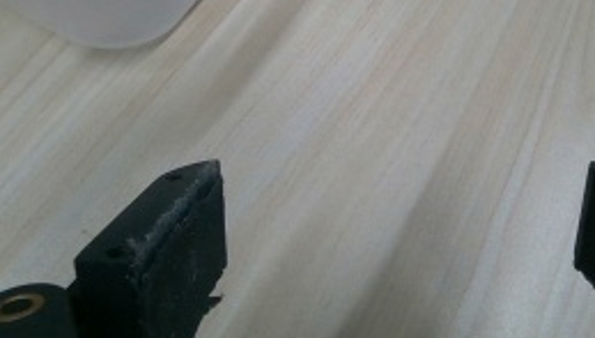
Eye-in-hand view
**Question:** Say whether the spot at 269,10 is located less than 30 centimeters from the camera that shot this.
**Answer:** Yes.

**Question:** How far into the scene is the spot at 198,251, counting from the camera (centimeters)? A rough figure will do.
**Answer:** Roughly 9 centimeters.

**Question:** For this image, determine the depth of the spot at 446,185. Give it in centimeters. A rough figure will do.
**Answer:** Roughly 15 centimeters.

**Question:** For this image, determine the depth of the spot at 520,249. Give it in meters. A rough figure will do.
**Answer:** Roughly 0.14 meters.

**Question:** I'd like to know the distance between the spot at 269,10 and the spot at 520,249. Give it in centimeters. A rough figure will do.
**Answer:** Roughly 11 centimeters.

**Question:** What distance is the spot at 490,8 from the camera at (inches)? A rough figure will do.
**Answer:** Roughly 7 inches.

